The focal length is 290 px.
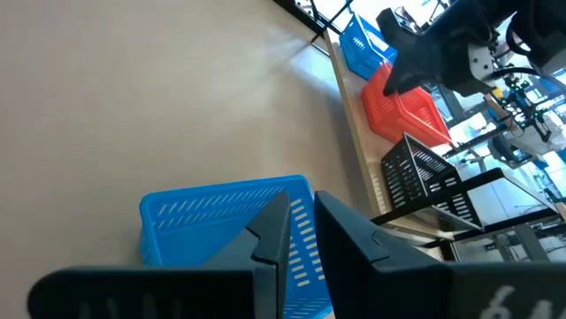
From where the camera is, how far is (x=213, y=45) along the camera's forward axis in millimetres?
383

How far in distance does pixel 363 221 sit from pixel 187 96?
27.4cm

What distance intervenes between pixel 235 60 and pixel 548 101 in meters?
3.705

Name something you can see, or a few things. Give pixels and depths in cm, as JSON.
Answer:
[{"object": "blue basket", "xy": [203, 221], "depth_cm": 24.2}]

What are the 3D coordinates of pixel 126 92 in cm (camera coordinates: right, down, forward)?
(-14.5, -6.3, 26.4)

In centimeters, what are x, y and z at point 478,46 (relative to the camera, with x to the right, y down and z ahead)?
(21.6, -12.6, 31.5)

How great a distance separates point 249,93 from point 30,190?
0.254 meters

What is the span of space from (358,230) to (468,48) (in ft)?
1.088

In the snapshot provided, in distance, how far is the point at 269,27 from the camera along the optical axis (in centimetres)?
51.1

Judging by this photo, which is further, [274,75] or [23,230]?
[274,75]

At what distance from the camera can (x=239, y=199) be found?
24.1 cm

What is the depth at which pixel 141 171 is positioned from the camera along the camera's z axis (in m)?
0.237

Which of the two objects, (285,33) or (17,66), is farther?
(285,33)

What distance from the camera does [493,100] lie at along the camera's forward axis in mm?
2419

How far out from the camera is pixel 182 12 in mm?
376

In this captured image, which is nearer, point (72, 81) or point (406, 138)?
point (72, 81)

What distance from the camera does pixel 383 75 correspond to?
0.442 m

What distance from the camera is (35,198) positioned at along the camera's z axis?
0.184 m
